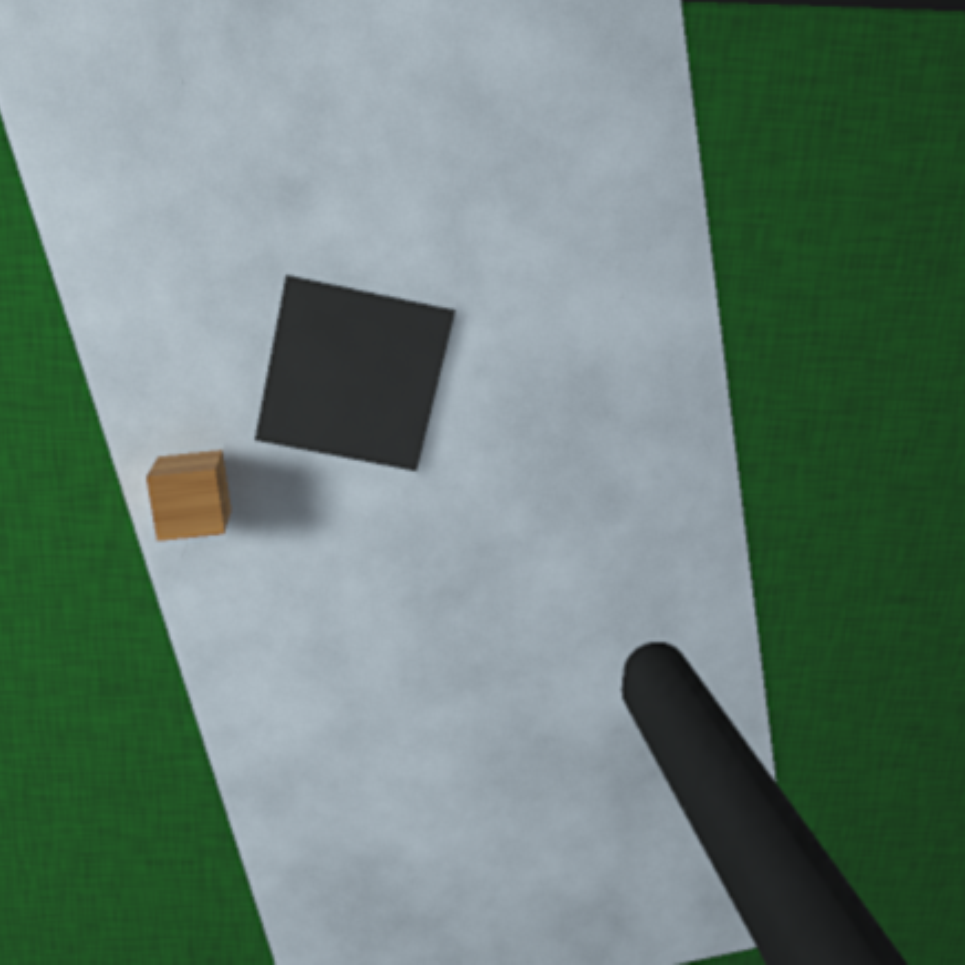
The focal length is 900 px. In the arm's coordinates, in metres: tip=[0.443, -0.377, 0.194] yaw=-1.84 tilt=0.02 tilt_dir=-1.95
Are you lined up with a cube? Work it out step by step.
Cube: pixel (189, 494)
Going straight down, the gripper lands at: (306, 367)
Gap right in the image ≈ -0.048 m
Gap up in the image ≈ -0.048 m
Image right, in the arm's axes = (cos(yaw), sin(yaw)) = (cos(-1.84), sin(-1.84)) = (-0.266, -0.964)
Image up, in the arm's axes = (-sin(yaw), cos(yaw)) = (0.964, -0.266)
Move = gap right × image right + gap up × image up = -0.048 × (-0.266, -0.964) + (-0.048) × (0.964, -0.266) = (-0.034, 0.059) m
New position = tip + move = (0.443, -0.377) + (-0.034, 0.059) = (0.409, -0.318) m
Distance to move = √((-0.034)² + 0.059²) = 0.068 m
Lined up (within 0.02 m)? 0.068 ≥ 0.02, so no
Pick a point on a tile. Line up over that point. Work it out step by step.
Tile: pixel (353, 372)
Going straight down, the gripper lands at: (306, 367)
Gap right in the image ≈ 0.020 m
Gap up in the image ≈ -0.002 m
Image right, in the arm's axes = (cos(yaw), sin(yaw)) = (cos(-1.84), sin(-1.84)) = (-0.266, -0.964)
Image up, in the arm's axes = (-sin(yaw), cos(yaw)) = (0.964, -0.266)
Move = gap right × image right + gap up × image up = 0.020 × (-0.266, -0.964) + (-0.002) × (0.964, -0.266) = (-0.007, -0.019) m
New position = tip + move = (0.443, -0.377) + (-0.007, -0.019) = (0.436, -0.396) m
Distance to move = √((-0.007)² + (-0.019)²) = 0.02025 m
Lined up to begin with (within 0.02 m)? 0.02025 ≥ 0.02, so no
